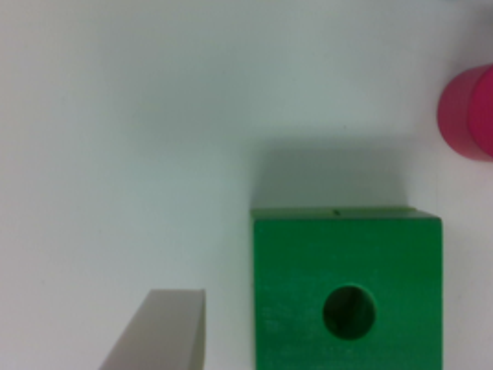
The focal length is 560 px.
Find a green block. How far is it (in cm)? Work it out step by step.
Location: (348, 278)
Edge pixels: (254, 289), (442, 289)
Apparent span = 442 - 254 = 188 px
True span ≈ 6.0 cm
Depth = focal length * true span / apparent span = 560 * 6.0 / 188 = 17.9 cm
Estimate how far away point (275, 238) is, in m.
0.18
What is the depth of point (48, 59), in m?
0.20
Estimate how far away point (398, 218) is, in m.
0.18
